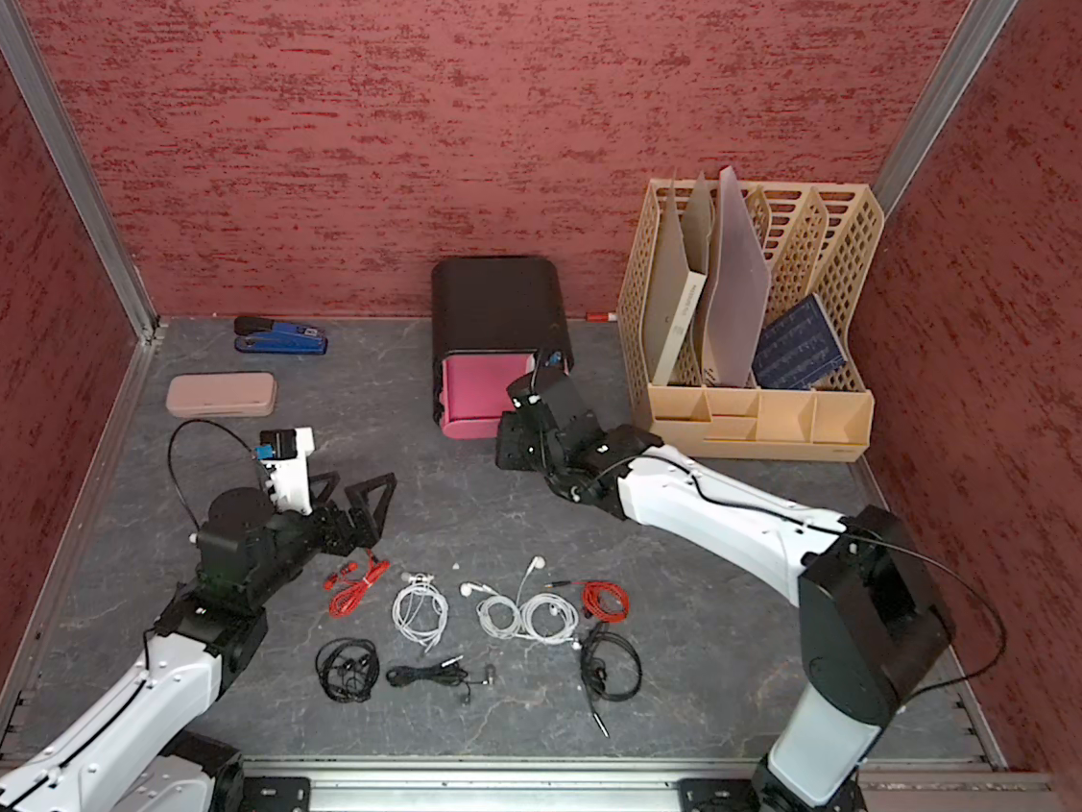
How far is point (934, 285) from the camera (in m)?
0.967
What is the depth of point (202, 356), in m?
1.187
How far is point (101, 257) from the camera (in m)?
1.123
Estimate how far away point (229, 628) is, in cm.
61.6
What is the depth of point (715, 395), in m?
1.028
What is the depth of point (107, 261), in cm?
112.9
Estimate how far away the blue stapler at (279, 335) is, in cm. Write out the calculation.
Edges: (233, 335), (325, 335)
Real size ≈ 15.6 cm
Size in the image = 325 - 233 = 92 px
Focal length ≈ 700 px
Distance from the camera = focal length * real size / size in the image = 700 * 15.6 / 92 = 118.7 cm
